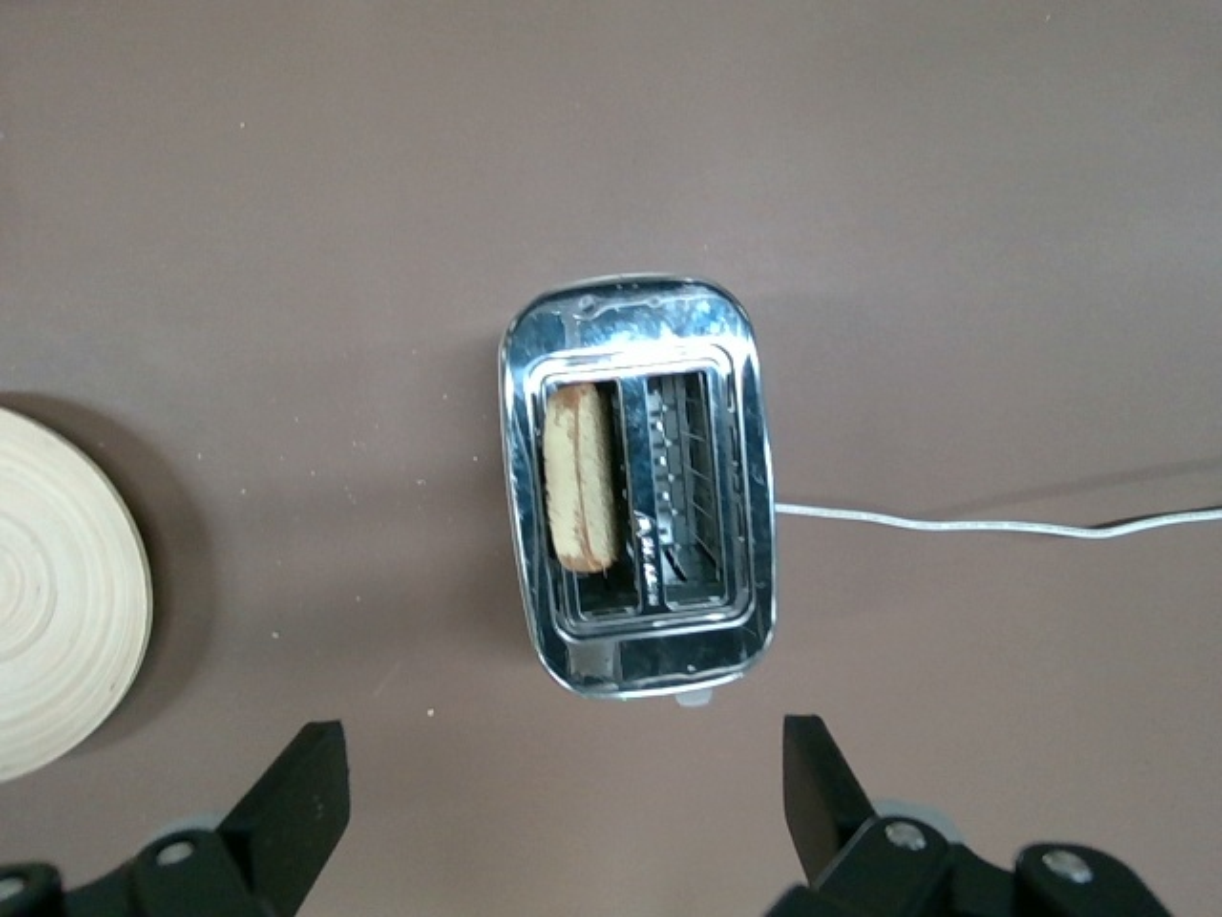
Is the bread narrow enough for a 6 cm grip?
Yes
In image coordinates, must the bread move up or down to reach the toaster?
Up
